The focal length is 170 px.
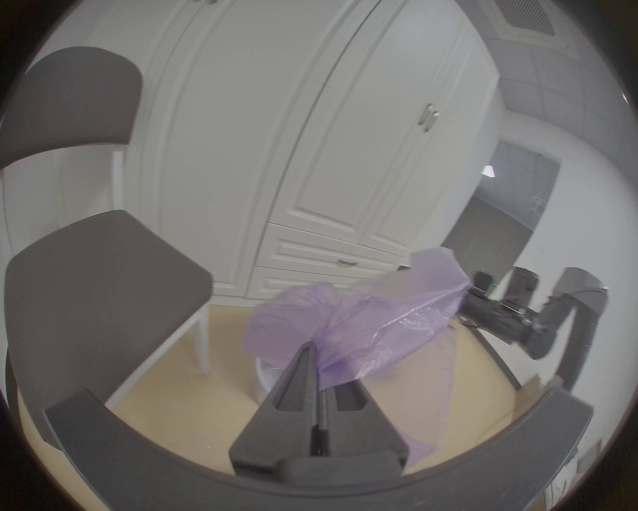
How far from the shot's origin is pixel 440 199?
2.537 feet

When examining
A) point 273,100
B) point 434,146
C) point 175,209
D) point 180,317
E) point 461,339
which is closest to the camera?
point 180,317

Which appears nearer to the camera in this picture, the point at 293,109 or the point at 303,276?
the point at 293,109

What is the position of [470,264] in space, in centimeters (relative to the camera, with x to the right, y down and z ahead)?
(530.2, 27.5, 479.5)

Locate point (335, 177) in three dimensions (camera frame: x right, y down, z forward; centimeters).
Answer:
(5.5, -25.5, 52.6)

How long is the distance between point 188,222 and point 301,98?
474mm

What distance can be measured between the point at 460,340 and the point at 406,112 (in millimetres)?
1888

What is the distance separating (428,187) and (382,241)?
13.51 inches

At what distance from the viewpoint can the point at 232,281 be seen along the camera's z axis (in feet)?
2.06

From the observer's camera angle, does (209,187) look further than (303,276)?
No

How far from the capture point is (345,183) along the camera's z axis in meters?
0.55

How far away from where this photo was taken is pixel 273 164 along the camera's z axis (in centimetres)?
43.7

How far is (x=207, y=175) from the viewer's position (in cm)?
38.6

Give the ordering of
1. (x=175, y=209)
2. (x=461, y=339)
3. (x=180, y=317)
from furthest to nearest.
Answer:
1. (x=461, y=339)
2. (x=175, y=209)
3. (x=180, y=317)

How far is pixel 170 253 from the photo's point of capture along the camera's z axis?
265 millimetres

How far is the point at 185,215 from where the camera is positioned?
0.42 metres

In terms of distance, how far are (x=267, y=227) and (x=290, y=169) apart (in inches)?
7.78

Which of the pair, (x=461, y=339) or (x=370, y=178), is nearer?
(x=370, y=178)

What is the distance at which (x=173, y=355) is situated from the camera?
1.395ft

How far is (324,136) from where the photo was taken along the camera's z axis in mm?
434

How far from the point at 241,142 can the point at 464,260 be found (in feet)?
23.15

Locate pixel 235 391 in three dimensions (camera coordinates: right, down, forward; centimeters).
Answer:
(-27.4, 44.4, 43.9)

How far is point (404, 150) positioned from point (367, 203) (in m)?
0.25
